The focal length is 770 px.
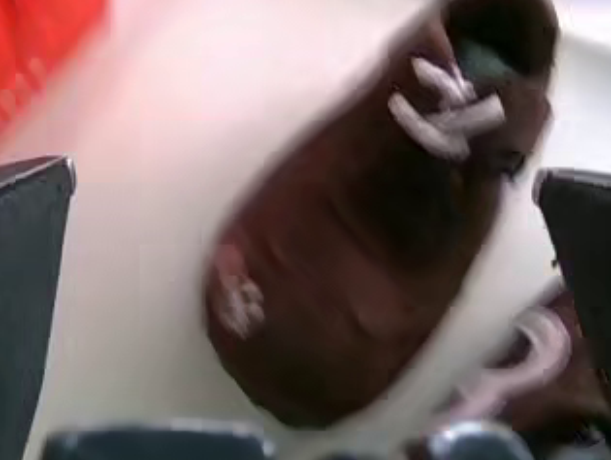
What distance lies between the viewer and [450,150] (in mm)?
250

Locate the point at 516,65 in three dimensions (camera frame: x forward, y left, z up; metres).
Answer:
(0.286, -0.078, 0.062)

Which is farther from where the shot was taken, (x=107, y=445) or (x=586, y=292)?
(x=586, y=292)

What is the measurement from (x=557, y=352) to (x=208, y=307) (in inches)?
4.32

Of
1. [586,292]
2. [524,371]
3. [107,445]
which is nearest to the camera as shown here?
[107,445]

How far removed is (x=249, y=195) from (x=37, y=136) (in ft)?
0.263

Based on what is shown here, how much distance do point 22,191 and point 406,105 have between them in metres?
0.186

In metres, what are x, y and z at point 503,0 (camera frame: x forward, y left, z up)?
(0.284, -0.074, 0.086)

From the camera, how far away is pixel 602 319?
93mm

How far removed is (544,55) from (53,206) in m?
0.238

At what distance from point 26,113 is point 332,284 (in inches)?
5.09

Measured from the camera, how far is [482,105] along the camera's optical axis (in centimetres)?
25.1

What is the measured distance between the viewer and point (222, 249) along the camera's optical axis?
0.253 m

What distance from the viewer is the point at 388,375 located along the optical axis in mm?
245

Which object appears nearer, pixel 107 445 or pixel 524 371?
pixel 107 445

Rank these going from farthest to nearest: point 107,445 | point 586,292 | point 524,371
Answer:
point 524,371, point 586,292, point 107,445

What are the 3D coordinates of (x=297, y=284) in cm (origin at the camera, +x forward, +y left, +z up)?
(24.2, 0.3, -1.6)

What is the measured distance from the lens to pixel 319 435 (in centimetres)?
24.6

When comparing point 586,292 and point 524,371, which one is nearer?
point 586,292

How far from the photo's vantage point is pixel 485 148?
254mm

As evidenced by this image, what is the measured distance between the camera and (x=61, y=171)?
9.5cm

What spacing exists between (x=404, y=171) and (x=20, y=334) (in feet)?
0.615

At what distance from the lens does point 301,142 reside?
27.2cm
